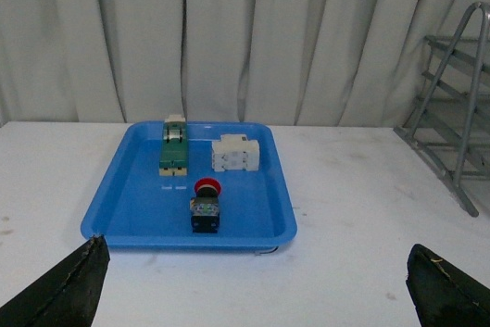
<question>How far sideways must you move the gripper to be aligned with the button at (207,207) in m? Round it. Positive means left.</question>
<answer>0.02</answer>
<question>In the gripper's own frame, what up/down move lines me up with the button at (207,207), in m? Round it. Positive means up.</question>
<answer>-0.22</answer>
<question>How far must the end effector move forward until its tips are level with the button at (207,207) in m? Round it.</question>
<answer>0.31</answer>
